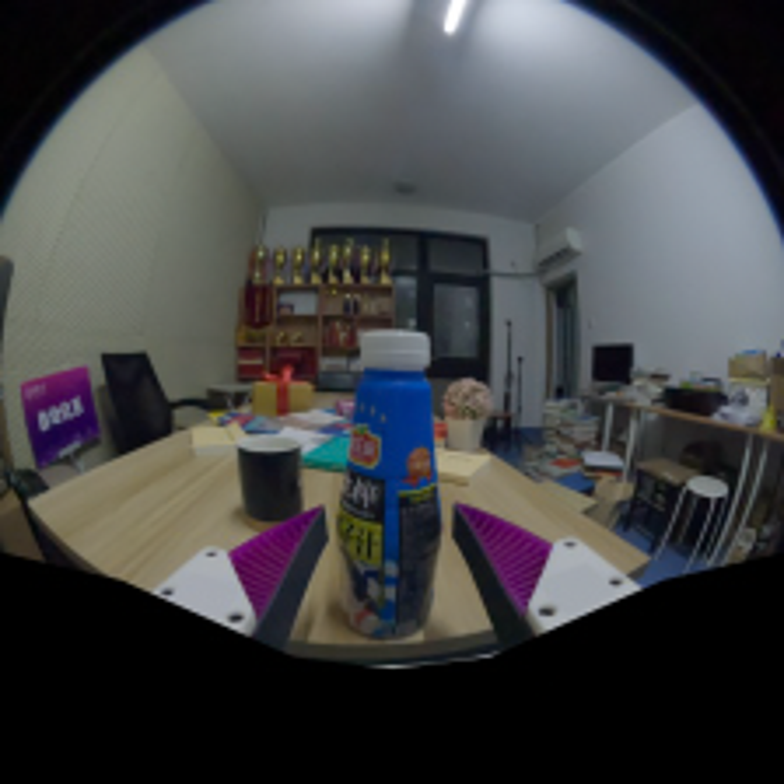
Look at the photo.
Does the blue bottle stretch wider than 9 cm? Answer in JSON.
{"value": false}
Compute the norm of the vector from the blue bottle located at (390, 491) to the black chair located at (141, 393). I need it in cm. Answer in JSON.
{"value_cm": 185.9}
Depth estimate for the dark cup, please. I need it in cm. Answer in JSON.
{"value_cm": 30.6}
